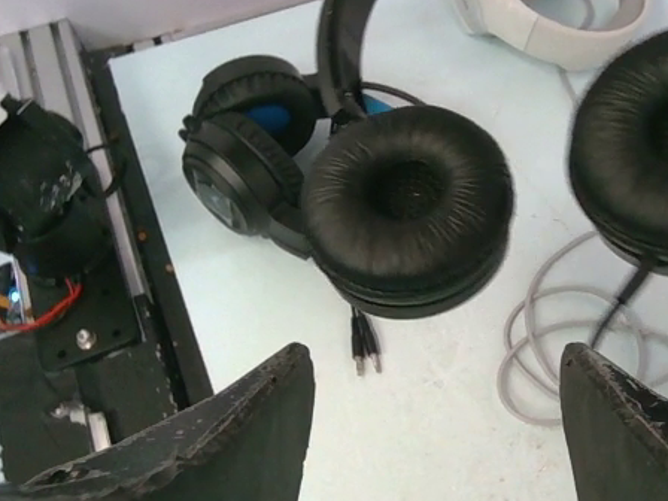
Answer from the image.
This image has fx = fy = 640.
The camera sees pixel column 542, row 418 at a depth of 43.5 cm.
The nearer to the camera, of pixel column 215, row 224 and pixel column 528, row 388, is pixel column 528, row 388.
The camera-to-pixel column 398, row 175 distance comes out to 20.3 cm.
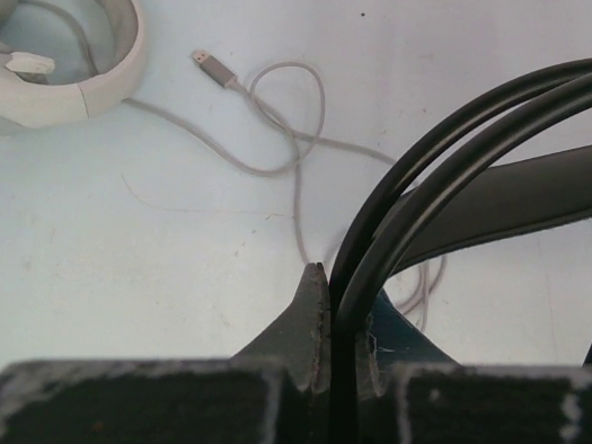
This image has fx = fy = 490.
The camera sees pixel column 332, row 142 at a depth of 50.3 cm.
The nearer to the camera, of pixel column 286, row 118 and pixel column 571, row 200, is pixel column 571, row 200.
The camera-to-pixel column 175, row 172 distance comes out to 47.4 cm.
